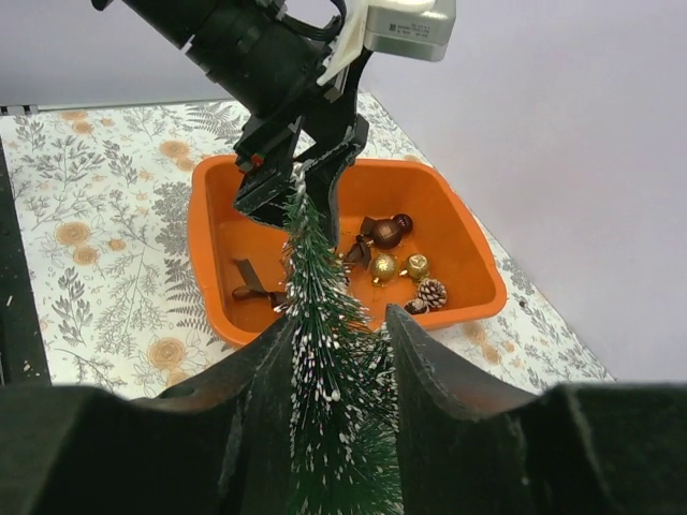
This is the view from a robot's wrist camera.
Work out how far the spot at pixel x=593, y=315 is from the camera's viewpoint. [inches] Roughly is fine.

Its depth is about 26 inches.

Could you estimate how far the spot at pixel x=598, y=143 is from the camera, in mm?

587 millimetres from the camera.

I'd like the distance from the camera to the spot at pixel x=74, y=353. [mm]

About 459 millimetres.

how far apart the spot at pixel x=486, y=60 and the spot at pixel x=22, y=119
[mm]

Roughly 746 millimetres in a straight line.

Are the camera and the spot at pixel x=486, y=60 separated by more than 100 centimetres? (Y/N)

N.

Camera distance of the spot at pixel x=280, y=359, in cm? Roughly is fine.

It's roughly 10 centimetres from the lens.

